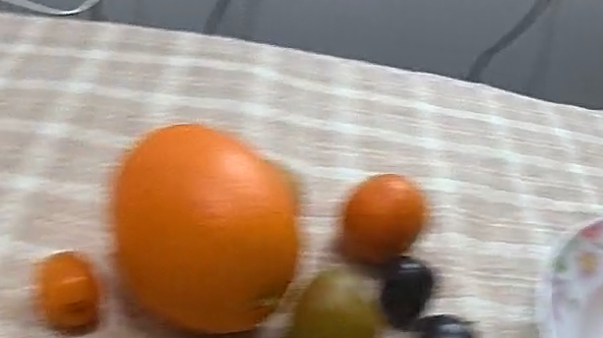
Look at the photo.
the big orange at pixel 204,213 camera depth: 18 cm
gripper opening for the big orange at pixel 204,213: 6 cm
